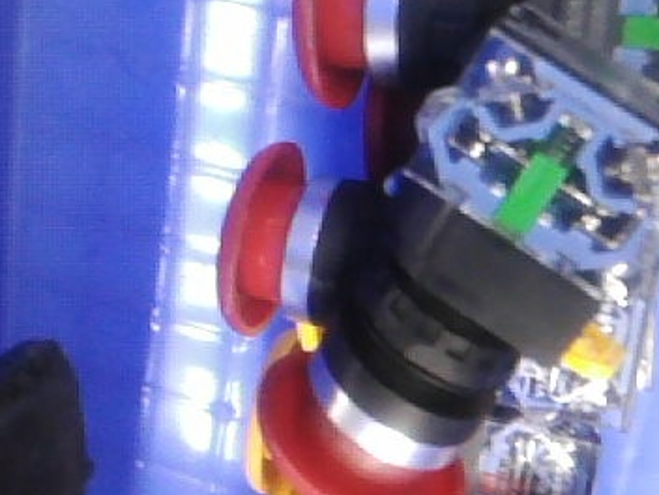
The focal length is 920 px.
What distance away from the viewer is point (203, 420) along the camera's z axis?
0.254 meters

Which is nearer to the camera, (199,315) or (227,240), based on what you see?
(227,240)

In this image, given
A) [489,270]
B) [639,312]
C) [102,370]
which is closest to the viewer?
[489,270]

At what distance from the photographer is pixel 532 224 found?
121mm

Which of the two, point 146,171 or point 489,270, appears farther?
point 146,171

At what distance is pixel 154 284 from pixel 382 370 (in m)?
0.121

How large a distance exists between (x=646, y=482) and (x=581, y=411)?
7.0cm

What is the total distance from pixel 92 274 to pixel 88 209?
18 mm

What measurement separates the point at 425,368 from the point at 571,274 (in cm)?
2.7

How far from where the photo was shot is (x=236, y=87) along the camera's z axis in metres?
0.221

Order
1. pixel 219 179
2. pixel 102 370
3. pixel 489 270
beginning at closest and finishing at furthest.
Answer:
pixel 489 270
pixel 219 179
pixel 102 370

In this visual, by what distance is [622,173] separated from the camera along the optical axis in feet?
0.383

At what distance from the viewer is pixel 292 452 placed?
5.71 inches

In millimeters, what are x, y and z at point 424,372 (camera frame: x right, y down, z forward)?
(14, 18, 137)

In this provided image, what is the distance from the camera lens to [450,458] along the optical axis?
0.147m

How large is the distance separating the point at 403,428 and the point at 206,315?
0.113 metres

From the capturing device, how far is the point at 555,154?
11.8cm

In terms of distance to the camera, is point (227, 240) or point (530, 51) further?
point (227, 240)

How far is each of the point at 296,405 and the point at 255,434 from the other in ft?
0.203

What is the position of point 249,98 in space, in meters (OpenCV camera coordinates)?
(-0.019, -0.036, 0.221)

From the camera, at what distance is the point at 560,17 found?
137mm

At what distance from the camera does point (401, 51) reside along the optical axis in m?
0.153

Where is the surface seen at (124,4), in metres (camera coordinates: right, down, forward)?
(-0.049, -0.059, 0.224)
